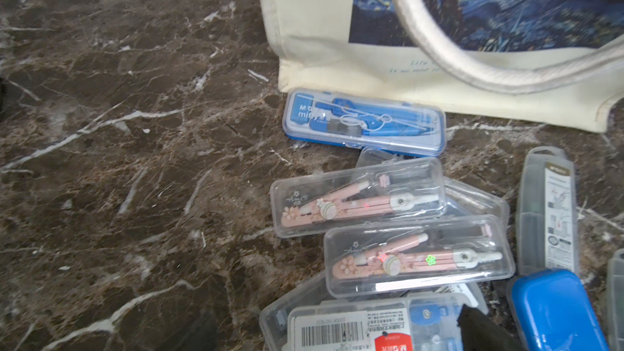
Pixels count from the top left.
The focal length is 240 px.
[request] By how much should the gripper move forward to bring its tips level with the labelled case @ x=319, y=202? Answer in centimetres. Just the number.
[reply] 10.3
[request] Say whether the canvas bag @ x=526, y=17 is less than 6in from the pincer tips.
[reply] No
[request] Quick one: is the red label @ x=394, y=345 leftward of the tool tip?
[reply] No
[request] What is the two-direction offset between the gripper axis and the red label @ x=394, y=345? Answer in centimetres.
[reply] right: 3.6; down: 6.6
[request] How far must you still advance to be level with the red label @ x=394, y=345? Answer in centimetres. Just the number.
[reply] 3.1
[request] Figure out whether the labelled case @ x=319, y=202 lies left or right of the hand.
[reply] left
